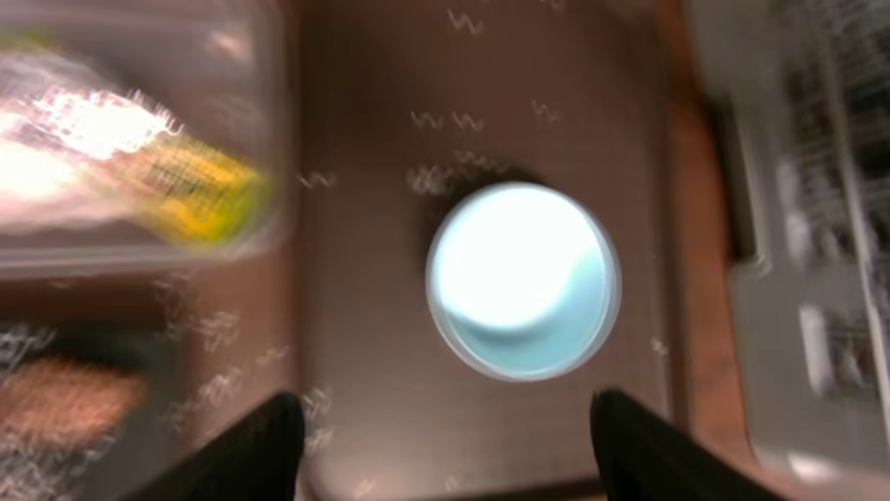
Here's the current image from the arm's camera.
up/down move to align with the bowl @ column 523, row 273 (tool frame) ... Down: 90 millimeters
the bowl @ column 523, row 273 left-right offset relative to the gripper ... Right: 56 millimeters
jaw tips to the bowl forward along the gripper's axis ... 222 millimeters
